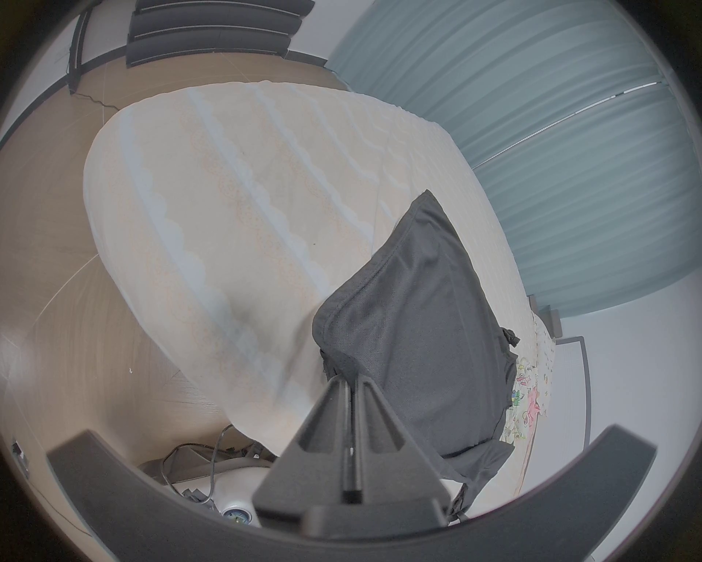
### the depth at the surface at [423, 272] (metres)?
Approximately 0.234 metres.

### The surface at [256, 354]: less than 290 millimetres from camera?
Yep.

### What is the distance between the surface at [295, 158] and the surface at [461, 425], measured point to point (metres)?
Approximately 0.421 metres.

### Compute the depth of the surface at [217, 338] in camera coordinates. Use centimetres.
Approximately 10.7 centimetres.

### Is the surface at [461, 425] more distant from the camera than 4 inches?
Yep.

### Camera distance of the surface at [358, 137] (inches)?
Approximately 10.1 inches.

